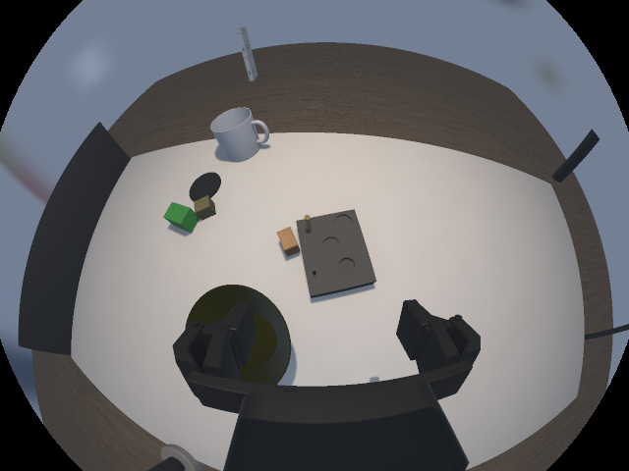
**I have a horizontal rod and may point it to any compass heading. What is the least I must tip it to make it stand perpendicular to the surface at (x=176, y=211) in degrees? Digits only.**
90

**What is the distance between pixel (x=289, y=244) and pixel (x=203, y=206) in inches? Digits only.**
8

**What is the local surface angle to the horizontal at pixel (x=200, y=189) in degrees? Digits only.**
0

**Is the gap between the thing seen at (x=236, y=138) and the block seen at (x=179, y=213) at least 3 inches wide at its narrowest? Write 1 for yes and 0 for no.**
1

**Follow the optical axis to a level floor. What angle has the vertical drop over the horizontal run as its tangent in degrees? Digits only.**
65

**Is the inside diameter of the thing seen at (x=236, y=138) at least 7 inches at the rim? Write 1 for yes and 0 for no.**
0

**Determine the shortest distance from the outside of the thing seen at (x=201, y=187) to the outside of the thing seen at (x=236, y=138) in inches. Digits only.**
2

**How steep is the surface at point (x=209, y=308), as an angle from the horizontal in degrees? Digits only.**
67

